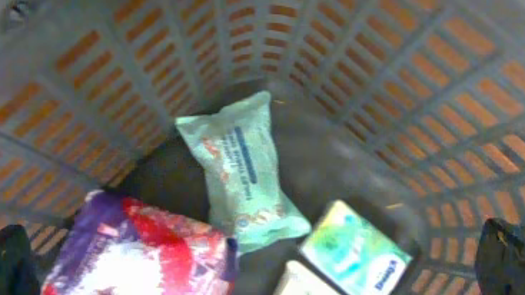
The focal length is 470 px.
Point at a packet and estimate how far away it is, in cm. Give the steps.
Pixel: (226, 138)
Edges: (222, 109), (264, 245)
Apparent size = √((264 − 222)² + (245 − 109)²) = 142 px
Actual size ≈ 11.6 cm
Depth = focal length × actual size ÷ apparent size = 470 × 11.6 ÷ 142 = 38.4 cm
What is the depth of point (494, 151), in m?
0.28
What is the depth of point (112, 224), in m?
0.33
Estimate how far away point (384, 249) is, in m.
0.37
